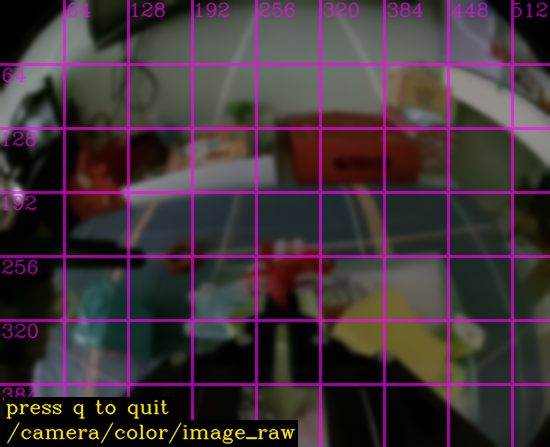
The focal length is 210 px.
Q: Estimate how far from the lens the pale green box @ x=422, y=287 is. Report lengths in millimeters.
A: 223 mm.
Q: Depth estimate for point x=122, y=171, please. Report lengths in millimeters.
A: 434 mm.
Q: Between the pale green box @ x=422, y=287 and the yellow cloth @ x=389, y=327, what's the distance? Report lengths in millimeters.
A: 122 mm.
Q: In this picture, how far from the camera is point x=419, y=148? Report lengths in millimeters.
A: 461 mm.
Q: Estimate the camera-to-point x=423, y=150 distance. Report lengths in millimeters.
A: 466 mm.
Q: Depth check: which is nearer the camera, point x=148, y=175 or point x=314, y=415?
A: Point x=314, y=415.
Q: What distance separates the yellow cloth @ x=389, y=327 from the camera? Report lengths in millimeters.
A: 147 mm.
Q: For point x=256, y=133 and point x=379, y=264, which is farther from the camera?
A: Point x=256, y=133.
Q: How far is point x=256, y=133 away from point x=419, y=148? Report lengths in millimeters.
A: 508 mm.
